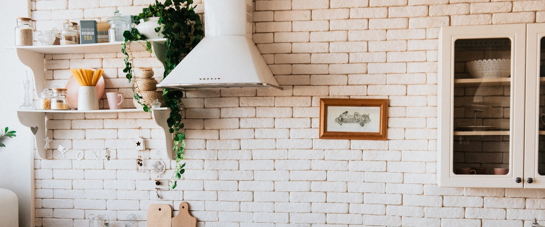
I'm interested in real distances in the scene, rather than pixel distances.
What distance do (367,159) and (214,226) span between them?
3.40ft

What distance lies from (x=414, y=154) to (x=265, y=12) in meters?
1.23

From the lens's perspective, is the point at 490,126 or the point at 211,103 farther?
the point at 211,103

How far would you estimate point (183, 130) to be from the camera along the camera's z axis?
7.36 feet

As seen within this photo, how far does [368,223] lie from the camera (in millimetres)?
2125

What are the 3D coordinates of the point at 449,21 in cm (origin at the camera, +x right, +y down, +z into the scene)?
(101, -53, 203)

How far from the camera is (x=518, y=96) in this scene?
1797mm

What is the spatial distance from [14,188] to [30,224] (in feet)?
0.87

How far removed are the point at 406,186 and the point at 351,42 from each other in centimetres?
91

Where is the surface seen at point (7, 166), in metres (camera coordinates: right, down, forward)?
(-1.75, 0.35, 2.35)

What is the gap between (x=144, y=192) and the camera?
228 cm

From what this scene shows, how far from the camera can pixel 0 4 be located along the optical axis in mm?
2344

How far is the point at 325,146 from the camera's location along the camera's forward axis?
2141mm

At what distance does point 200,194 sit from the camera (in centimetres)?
224

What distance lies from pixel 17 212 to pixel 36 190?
166 mm

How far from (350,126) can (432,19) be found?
2.53ft

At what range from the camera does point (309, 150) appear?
7.06ft

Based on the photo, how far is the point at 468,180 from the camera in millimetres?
1851

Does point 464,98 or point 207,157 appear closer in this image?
point 464,98

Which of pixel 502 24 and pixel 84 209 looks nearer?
pixel 502 24

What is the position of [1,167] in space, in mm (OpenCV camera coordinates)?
(-1788, 358, 2338)
